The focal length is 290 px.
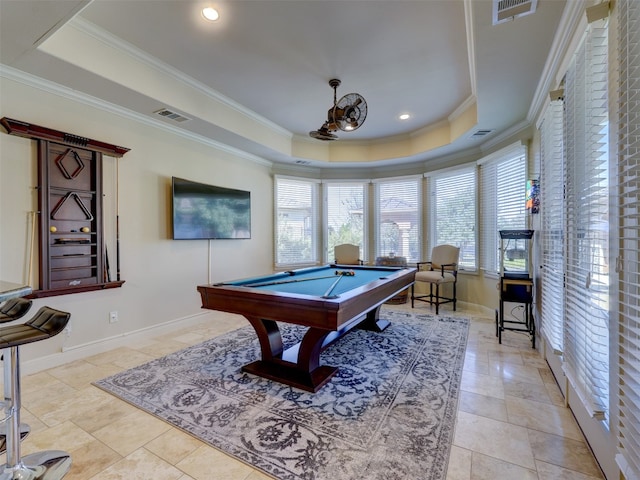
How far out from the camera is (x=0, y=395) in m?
2.29

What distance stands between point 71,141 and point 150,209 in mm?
1029

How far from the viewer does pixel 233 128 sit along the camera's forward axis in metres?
4.03

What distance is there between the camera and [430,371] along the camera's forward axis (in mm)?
2676

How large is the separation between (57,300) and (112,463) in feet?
6.37

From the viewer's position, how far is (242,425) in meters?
1.92

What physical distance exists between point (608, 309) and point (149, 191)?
4246mm

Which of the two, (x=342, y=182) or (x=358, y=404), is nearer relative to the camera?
(x=358, y=404)

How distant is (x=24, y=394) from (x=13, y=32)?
8.89ft

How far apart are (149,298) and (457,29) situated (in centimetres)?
432

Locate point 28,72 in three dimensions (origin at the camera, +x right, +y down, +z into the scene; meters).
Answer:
(-2.57, -1.48, 2.59)

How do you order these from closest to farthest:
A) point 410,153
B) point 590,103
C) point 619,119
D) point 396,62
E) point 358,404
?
point 619,119 → point 590,103 → point 358,404 → point 396,62 → point 410,153

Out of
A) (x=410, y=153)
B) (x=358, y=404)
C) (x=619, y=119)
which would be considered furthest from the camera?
(x=410, y=153)

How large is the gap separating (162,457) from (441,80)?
166 inches

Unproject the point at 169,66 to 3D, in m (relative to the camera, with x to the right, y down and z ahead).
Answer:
(-1.59, -1.83, 3.10)

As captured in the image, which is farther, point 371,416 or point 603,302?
point 371,416

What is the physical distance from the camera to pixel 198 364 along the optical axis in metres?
2.82

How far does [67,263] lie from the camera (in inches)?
113

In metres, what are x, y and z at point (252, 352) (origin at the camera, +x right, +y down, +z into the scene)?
(-0.71, 1.19, 3.10)

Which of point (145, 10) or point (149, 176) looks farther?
point (149, 176)

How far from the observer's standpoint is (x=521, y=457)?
5.36 feet

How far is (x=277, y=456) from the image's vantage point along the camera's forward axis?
1646 millimetres

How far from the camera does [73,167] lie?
9.54ft
